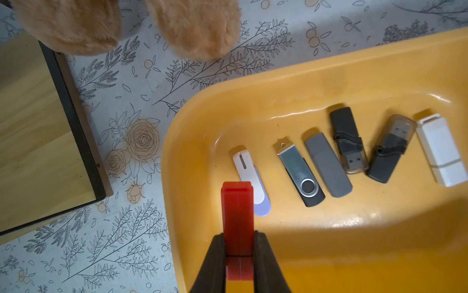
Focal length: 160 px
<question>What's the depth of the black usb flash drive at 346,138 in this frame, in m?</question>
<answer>0.142 m.</answer>
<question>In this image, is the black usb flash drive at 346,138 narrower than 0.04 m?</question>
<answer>Yes.</answer>
